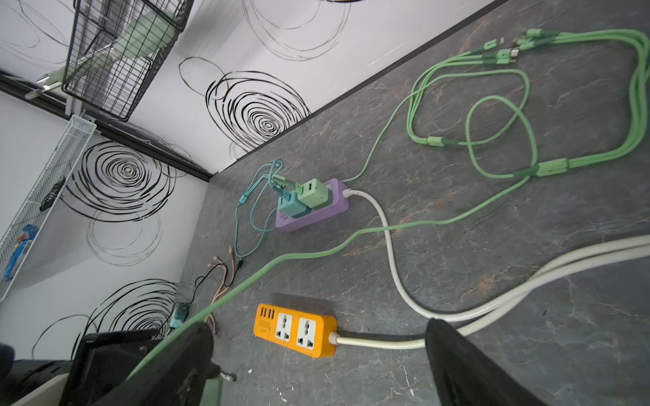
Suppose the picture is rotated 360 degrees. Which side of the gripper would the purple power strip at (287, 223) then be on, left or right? Left.
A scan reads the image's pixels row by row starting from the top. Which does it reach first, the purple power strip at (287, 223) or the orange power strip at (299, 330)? The purple power strip.
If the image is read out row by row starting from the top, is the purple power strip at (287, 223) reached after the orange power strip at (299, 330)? No.
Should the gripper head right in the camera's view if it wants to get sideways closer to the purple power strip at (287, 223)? No.
